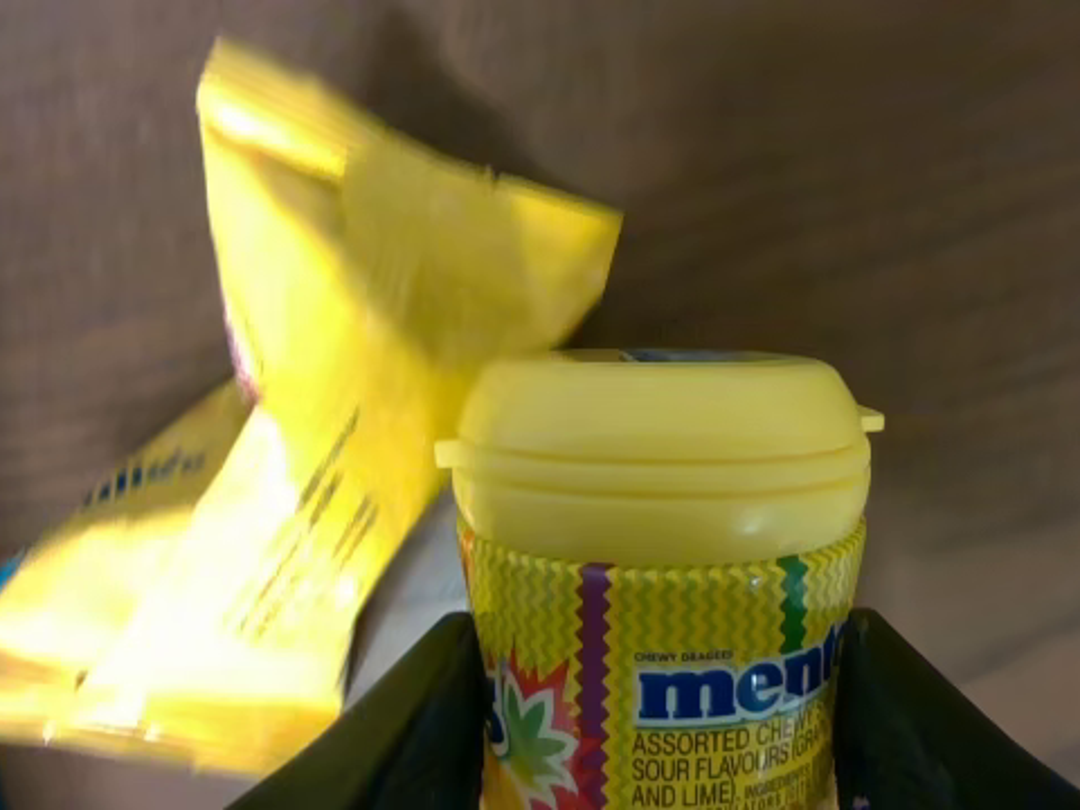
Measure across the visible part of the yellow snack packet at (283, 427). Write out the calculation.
Real size ≈ 10.9 cm
Edge pixels: (126, 756), (419, 145)
Size in the image = sqrt((419 - 126)^2 + (756 - 145)^2) = 678 px
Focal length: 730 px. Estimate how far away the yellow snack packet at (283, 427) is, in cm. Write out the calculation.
Depth = focal length * real size / size in the image = 730 * 10.9 / 678 = 11.7 cm
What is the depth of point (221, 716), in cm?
12.0
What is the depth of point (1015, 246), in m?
0.123
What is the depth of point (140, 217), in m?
0.138
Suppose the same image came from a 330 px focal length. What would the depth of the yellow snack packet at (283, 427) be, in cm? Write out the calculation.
Depth = focal length * real size / size in the image = 330 * 10.9 / 678 = 5.3 cm
